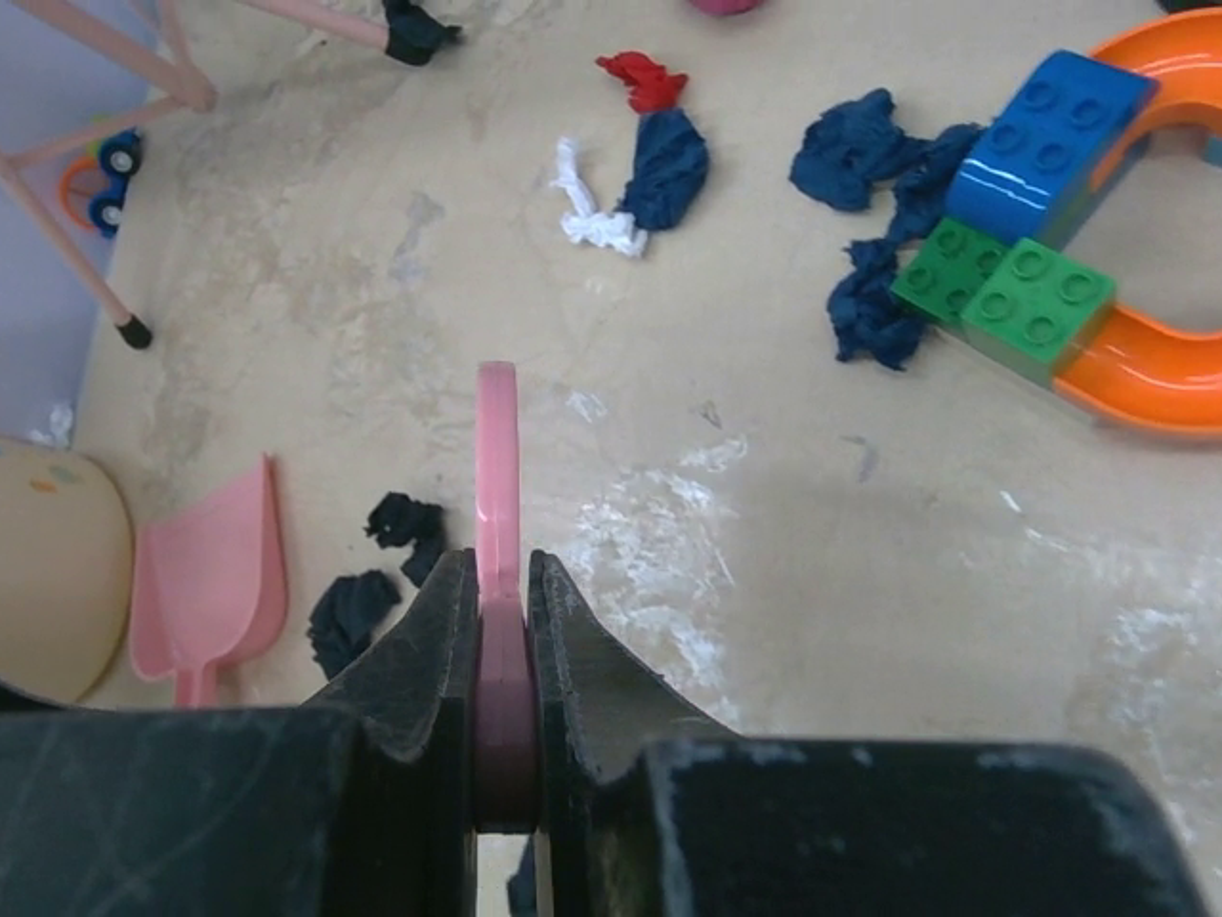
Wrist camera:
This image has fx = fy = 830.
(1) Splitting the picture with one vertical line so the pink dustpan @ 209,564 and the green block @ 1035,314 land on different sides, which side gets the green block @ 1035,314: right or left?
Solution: right
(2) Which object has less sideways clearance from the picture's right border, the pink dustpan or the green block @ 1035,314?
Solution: the green block
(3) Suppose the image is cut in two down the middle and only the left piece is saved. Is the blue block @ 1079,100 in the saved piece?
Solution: no
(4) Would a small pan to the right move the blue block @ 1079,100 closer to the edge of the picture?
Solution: no
